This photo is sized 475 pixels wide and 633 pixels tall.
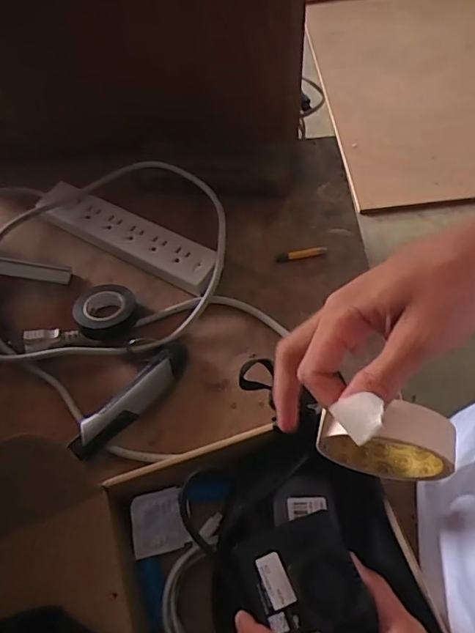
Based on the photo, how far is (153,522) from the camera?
0.42 meters

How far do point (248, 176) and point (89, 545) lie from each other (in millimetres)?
429

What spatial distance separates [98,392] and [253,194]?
302 millimetres

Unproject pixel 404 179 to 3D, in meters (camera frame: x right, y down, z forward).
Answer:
(0.580, -0.476, 1.764)

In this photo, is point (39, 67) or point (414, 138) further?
point (414, 138)

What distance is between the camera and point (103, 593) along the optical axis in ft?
1.16

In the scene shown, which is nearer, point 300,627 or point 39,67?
point 300,627

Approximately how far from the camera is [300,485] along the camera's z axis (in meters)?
0.39

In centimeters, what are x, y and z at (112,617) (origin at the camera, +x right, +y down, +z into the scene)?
(-8.5, 20.4, 34.5)

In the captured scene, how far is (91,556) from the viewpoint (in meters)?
0.37

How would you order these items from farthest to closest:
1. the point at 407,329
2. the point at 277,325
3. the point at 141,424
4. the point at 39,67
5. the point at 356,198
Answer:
the point at 356,198 > the point at 39,67 > the point at 277,325 > the point at 141,424 > the point at 407,329

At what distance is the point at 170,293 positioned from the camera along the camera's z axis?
0.56 meters

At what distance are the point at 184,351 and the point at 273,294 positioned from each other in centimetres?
11.6

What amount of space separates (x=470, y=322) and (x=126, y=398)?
1.035 ft

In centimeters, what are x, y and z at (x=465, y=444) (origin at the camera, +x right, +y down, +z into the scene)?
(17.1, 9.6, 38.2)

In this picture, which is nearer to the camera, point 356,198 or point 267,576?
point 267,576

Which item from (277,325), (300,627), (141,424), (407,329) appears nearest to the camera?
(407,329)

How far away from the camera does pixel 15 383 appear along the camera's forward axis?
1.671 feet

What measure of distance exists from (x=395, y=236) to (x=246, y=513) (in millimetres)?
1453

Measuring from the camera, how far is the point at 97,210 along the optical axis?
1.983ft

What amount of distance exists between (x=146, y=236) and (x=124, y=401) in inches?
7.84

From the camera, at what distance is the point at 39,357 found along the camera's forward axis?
509 mm

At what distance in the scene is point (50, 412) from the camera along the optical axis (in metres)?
0.51
